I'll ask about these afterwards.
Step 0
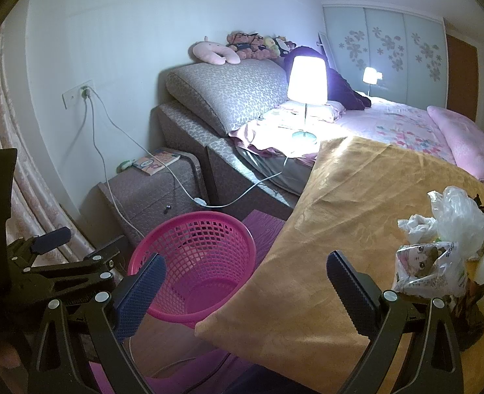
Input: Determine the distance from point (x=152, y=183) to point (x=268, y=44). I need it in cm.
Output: about 152.1 cm
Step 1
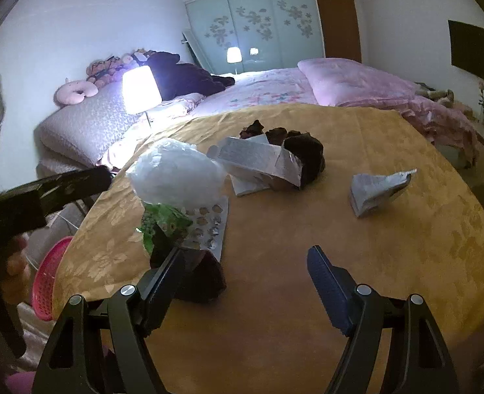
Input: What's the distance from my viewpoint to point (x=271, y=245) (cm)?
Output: about 16.9 cm
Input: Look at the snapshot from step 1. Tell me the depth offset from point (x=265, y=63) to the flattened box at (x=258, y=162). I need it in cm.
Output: about -273.3 cm
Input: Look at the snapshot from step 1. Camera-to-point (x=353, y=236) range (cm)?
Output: about 15.7 cm
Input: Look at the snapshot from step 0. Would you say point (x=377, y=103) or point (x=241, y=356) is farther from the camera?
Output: point (x=377, y=103)
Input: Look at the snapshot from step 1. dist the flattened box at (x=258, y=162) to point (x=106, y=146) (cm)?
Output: about 103.9 cm
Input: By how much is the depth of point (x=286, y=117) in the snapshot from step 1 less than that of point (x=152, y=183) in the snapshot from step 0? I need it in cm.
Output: 43.6 cm
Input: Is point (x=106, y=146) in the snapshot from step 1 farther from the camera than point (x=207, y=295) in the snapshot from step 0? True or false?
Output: true
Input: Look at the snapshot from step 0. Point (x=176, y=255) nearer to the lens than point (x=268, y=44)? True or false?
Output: true
